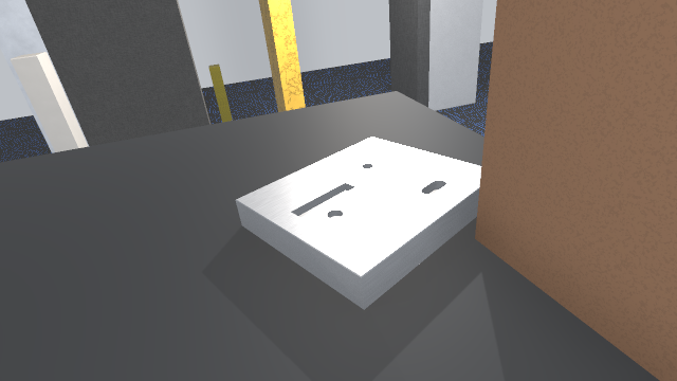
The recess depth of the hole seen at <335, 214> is 0.5 cm.
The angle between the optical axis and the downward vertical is 61 deg.
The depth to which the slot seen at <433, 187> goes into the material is 0.8 cm.
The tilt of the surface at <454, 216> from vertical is 0 deg.
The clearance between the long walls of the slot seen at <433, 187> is 1.0 cm.
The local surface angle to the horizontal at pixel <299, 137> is 0 deg.
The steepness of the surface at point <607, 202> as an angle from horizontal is 90 deg.
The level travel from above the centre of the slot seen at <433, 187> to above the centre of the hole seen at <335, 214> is 7.4 cm.
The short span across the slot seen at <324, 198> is 1.1 cm.
